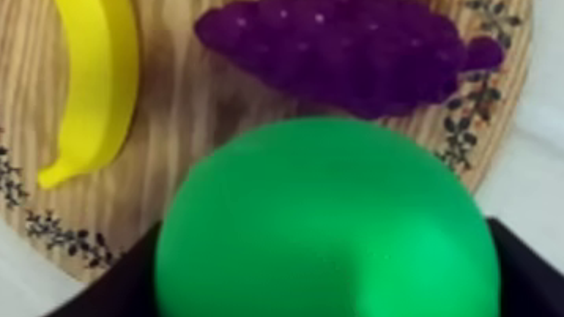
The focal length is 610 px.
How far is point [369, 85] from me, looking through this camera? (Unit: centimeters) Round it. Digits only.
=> 25
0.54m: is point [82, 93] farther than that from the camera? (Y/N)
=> N
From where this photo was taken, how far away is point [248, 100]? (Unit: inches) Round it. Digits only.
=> 13
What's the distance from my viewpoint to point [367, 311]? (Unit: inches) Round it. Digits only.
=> 4
